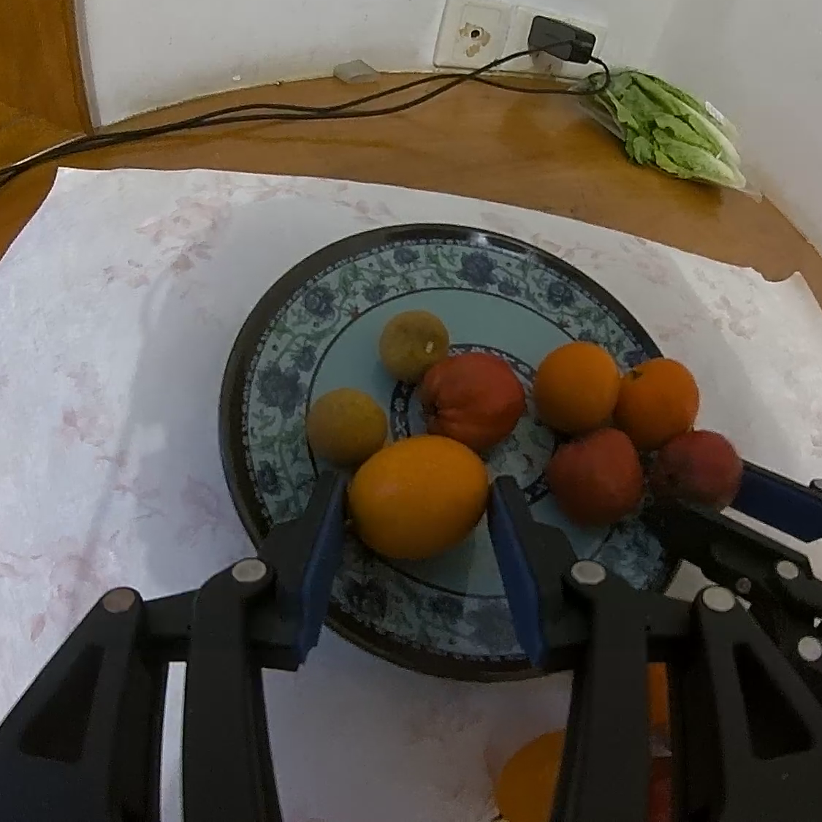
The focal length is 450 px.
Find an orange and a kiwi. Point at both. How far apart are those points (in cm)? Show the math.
Orange: at (418, 497), depth ≈ 10.6 cm
Kiwi: at (414, 338), depth ≈ 14.8 cm
Difference across the image ≈ 4.1 cm
Depth difference = 14.8 − 10.6 = 4.2 cm
Distance = √(difference across the image² + depth difference²) = √(4.1² + 4.2²) = 5.9 cm
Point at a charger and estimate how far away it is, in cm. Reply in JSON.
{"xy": [556, 38], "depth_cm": 36.7}
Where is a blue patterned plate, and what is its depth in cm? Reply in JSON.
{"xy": [507, 299], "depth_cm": 19.3}
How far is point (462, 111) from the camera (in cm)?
34.3
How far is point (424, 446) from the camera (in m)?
0.115
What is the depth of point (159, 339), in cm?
15.5
